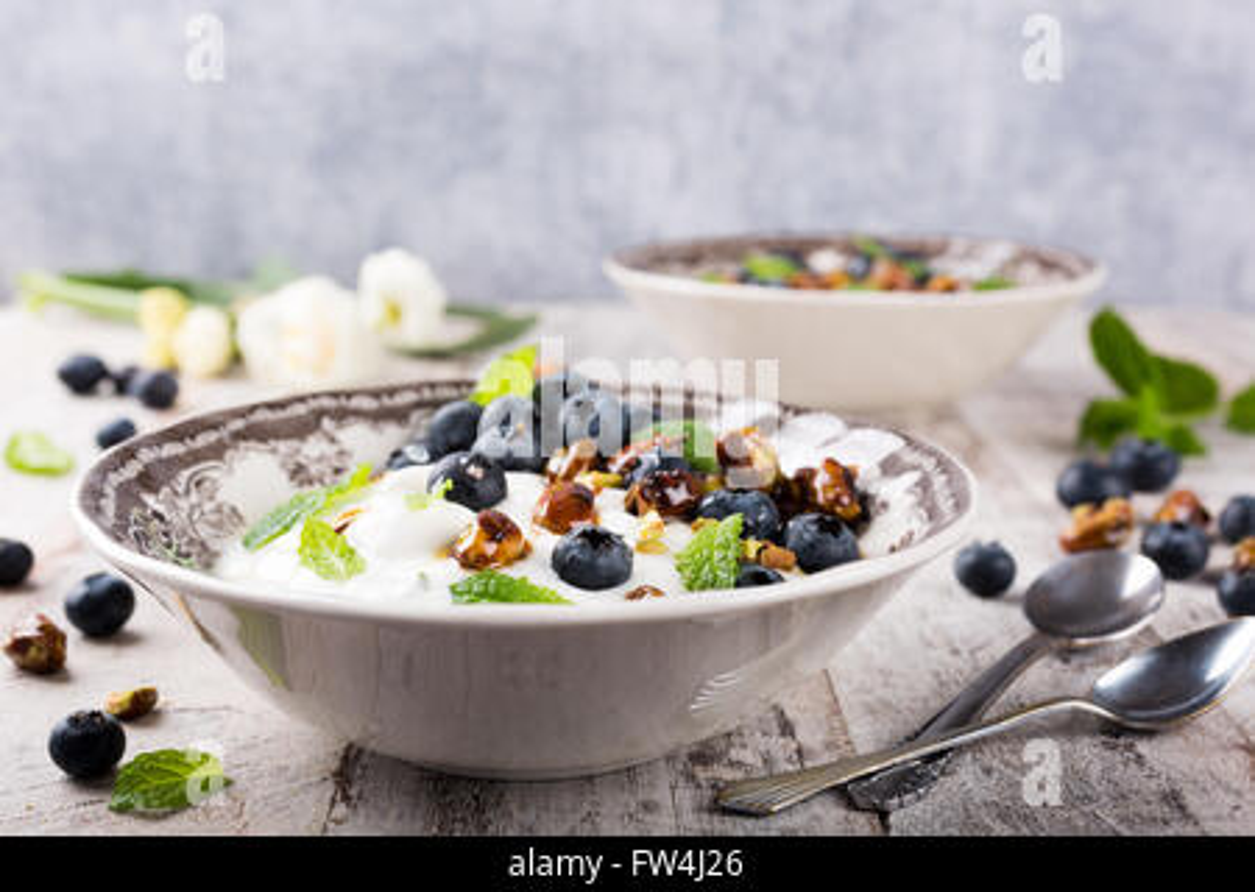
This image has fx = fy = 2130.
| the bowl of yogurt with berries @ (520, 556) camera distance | 393 mm |
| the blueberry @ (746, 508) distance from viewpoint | 420 mm |
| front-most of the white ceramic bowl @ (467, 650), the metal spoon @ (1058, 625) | the white ceramic bowl |
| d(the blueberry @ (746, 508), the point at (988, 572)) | 94 mm |
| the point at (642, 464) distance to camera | 435 mm |
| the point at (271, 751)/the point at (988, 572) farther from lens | the point at (988, 572) |
